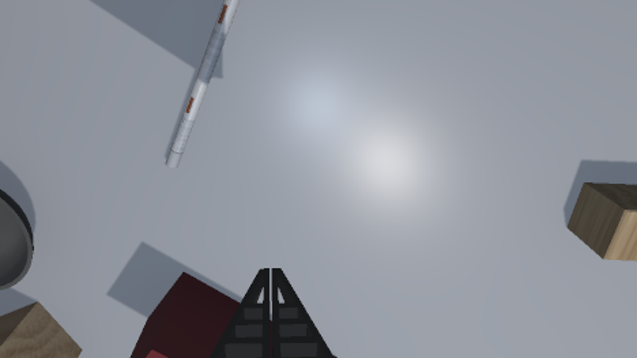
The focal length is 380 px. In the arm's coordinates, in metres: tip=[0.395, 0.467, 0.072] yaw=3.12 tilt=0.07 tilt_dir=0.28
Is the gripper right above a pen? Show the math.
Pen: pixel (206, 70)
Spot straight below the gripper: (281, 157)
Offset right in the image ≈ -0.042 m
Offset up in the image ≈ 0.057 m
Image right, in the arm's axes = (cos(yaw), sin(yaw)) = (cos(3.12), sin(3.12)) = (-1.000, 0.022)
Image up, in the arm's axes = (-sin(yaw), cos(yaw)) = (-0.022, -1.000)
Move = offset right · image right + offset up · image up = -0.042 · (-1.000, 0.022) + 0.057 · (-0.022, -1.000) = (0.041, -0.058) m
Goal = tip + move = (0.395, 0.467) + (0.041, -0.058) = (0.436, 0.409) m
Distance to move = √(0.041² + (-0.058)²) = 0.071 m
Lined up (within 0.02 m)? 0.071 ≥ 0.02, so no
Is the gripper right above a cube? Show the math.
Cube: pixel (617, 221)
Spot straight below the gripper: (281, 157)
Offset right in the image ≈ 0.188 m
Offset up in the image ≈ -0.021 m
Image right, in the arm's axes = (cos(yaw), sin(yaw)) = (cos(3.12), sin(3.12)) = (-1.000, 0.022)
Image up, in the arm's axes = (-sin(yaw), cos(yaw)) = (-0.022, -1.000)
Move = offset right · image right + offset up · image up = 0.188 · (-1.000, 0.022) + (-0.021) · (-0.022, -1.000) = (-0.188, 0.025) m
Goal = tip + move = (0.395, 0.467) + (-0.188, 0.025) = (0.207, 0.492) m
Distance to move = √((-0.188)² + 0.025²) = 0.190 m
Lined up (within 0.02 m)? 0.190 ≥ 0.02, so no
